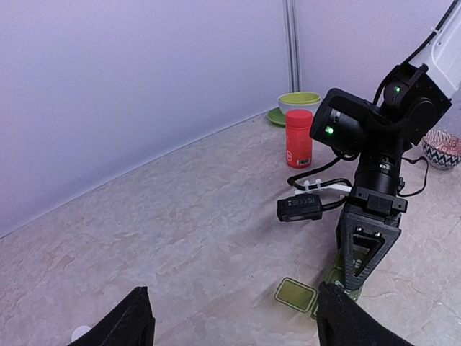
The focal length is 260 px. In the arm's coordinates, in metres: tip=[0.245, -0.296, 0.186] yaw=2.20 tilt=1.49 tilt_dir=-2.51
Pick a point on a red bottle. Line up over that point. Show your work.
Red bottle: pixel (300, 119)
Where the gripper would land: below the picture
Gap right in the picture ≈ 0.121 m
Gap up in the picture ≈ 0.375 m
Picture right, in the arm's axes = (cos(yaw), sin(yaw)) = (cos(2.20), sin(2.20)) = (-0.589, 0.808)
Picture up, in the arm's axes = (-sin(yaw), cos(yaw)) = (-0.808, -0.589)
Move = gap right · picture right + gap up · picture up = 0.121 · (-0.589, 0.808) + 0.375 · (-0.808, -0.589) = (-0.374, -0.123) m
Goal = tip + move = (0.245, -0.296) + (-0.374, -0.123) = (-0.129, -0.419) m
Distance to move = √((-0.374)² + (-0.123)²) = 0.394 m
Already lined up (within 0.02 m)? 0.394 ≥ 0.02, so no
